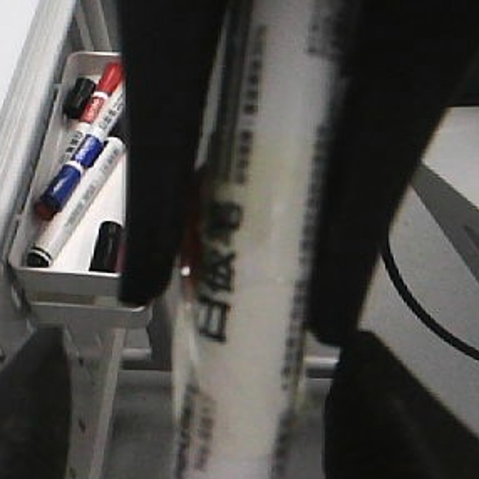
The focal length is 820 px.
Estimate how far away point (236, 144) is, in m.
0.10
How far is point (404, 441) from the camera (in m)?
0.08
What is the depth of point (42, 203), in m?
0.56
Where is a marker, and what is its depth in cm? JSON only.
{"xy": [238, 340], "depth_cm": 10.2}
